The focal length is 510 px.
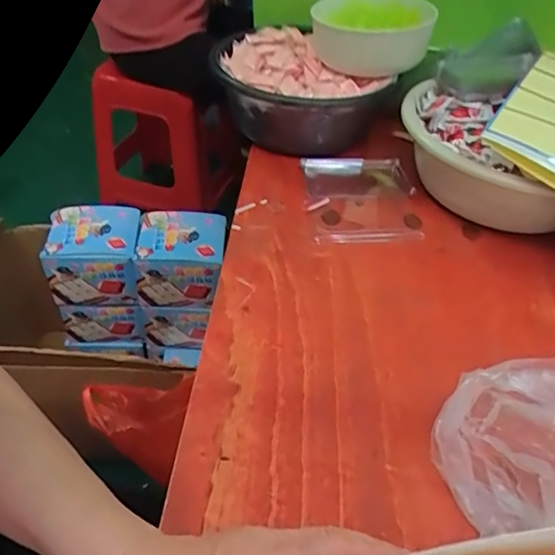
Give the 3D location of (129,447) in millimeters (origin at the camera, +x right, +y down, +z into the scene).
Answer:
(-172, 197, 594)

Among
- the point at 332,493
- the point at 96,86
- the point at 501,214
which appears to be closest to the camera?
the point at 332,493

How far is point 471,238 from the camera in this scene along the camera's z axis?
0.61m

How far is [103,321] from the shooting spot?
1070 mm

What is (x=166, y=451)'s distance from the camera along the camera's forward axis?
59.8cm

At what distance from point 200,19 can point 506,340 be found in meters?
1.10

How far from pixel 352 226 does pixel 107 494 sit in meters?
0.39

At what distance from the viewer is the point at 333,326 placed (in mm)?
504

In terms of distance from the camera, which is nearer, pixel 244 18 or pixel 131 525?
pixel 131 525

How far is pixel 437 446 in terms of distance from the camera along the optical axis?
0.37 m

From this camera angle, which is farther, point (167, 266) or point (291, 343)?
point (167, 266)

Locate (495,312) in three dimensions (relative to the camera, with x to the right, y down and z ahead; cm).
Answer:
(23.1, 3.7, 53.9)

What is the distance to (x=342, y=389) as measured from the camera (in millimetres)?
447

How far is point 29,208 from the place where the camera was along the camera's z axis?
1.60m

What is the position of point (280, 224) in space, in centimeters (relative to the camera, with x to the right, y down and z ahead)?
(0.4, -6.3, 60.0)

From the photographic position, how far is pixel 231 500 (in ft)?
1.23

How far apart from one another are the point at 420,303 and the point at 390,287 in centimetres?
3.7

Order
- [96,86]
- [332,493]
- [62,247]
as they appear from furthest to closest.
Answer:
[96,86] → [62,247] → [332,493]

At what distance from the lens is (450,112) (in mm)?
622

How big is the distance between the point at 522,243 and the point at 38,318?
94.6 centimetres

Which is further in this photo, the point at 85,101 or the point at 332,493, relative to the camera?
the point at 85,101

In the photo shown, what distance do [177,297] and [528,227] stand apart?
2.120 feet

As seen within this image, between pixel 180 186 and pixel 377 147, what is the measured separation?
817mm
